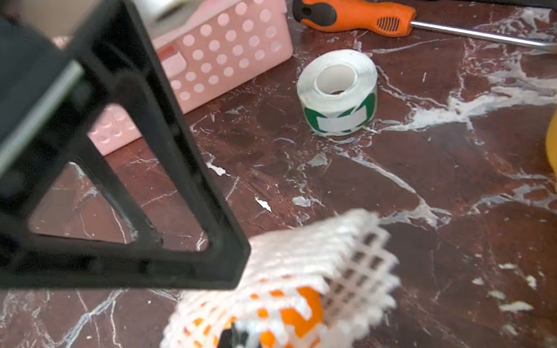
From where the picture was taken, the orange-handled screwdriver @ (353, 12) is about 0.260 metres away.
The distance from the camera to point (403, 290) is 0.183 metres.
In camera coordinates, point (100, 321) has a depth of 0.219 metres.
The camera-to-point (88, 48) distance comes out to 0.059 metres.
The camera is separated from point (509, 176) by 0.196 metres.
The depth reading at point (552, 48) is 0.223 metres.
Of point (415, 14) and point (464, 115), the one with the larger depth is point (415, 14).
